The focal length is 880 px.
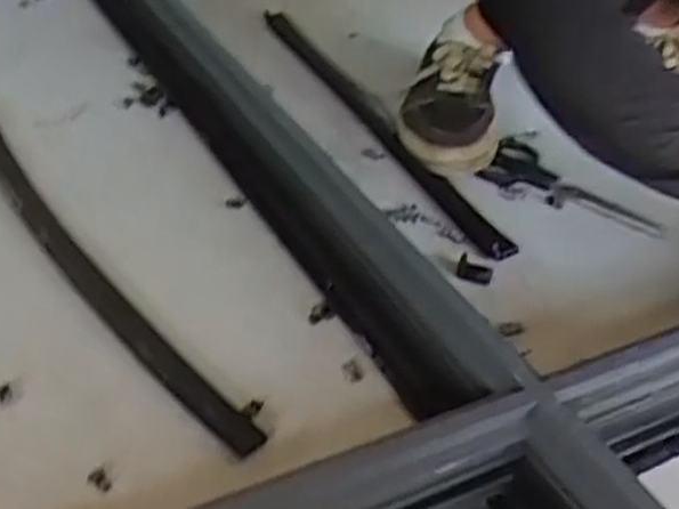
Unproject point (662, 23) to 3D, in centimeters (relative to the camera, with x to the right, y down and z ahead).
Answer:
(34.1, -24.4, 94.6)

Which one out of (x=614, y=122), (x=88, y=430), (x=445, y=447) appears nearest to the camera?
(x=445, y=447)

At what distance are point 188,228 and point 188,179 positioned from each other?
0.219 ft

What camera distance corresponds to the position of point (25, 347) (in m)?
0.666

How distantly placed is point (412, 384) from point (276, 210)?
0.848 ft

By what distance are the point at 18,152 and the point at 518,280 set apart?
508mm

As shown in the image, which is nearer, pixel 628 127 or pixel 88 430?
pixel 88 430

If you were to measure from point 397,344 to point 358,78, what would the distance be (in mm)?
482

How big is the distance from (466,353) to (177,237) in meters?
0.302

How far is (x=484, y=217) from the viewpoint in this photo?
2.814 feet

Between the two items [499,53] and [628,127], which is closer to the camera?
[628,127]

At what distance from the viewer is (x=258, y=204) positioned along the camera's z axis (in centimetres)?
87.3

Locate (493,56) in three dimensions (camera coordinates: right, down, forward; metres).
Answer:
(0.159, -0.205, 0.919)

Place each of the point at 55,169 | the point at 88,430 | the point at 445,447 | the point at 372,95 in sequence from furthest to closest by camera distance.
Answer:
the point at 372,95 > the point at 55,169 > the point at 88,430 > the point at 445,447

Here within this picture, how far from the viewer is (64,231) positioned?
0.774 meters

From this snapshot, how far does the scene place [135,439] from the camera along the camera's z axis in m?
0.601

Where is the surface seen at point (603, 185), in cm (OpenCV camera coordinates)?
(26.1, -6.8, 88.4)

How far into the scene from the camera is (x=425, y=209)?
0.852 m

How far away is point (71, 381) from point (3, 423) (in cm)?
5.5

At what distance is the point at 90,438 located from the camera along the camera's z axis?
603mm

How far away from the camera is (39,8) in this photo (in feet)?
3.883

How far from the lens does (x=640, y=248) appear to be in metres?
0.861
